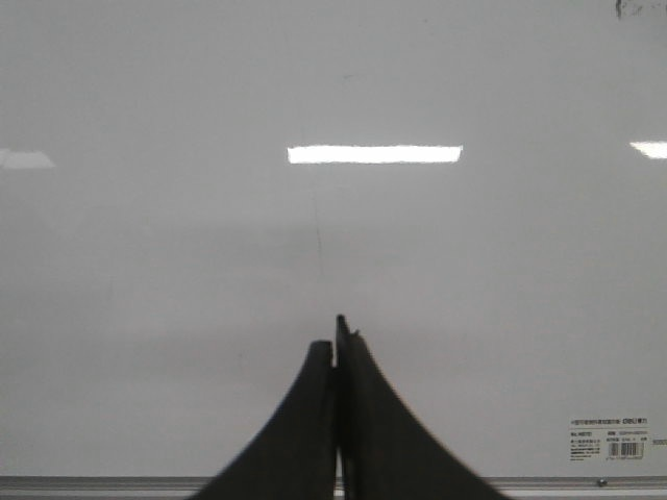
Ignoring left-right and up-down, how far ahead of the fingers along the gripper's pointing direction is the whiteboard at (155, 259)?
19.8cm.
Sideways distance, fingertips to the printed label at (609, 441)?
Right: 17.6cm.
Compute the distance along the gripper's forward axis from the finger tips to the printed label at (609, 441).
17.0cm.
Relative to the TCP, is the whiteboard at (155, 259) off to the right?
No.
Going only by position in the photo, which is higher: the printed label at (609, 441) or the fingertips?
The fingertips.
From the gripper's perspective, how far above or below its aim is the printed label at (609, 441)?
Down: 16.9cm.
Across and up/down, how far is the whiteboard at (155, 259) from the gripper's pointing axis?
Left: 11.3cm, then down: 5.5cm.
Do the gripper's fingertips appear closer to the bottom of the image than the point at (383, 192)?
Yes.
